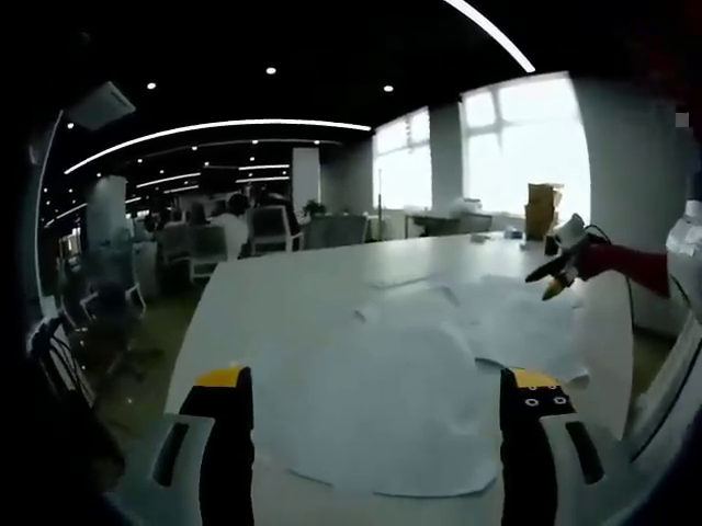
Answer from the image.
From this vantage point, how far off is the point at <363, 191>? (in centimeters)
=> 514.0
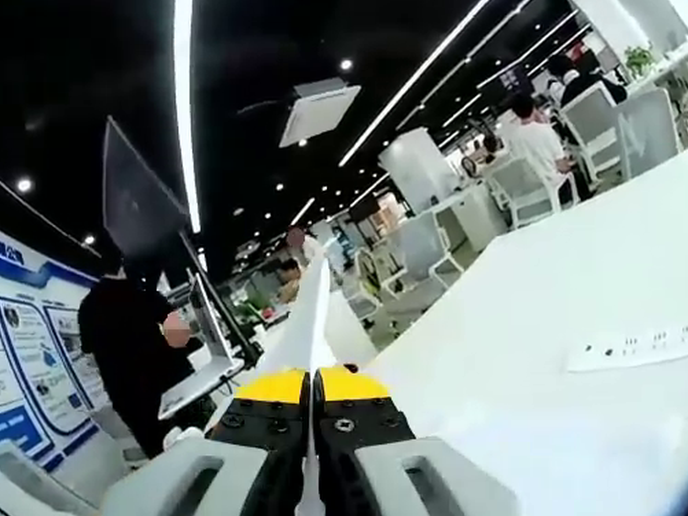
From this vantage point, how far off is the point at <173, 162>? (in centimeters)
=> 282.2
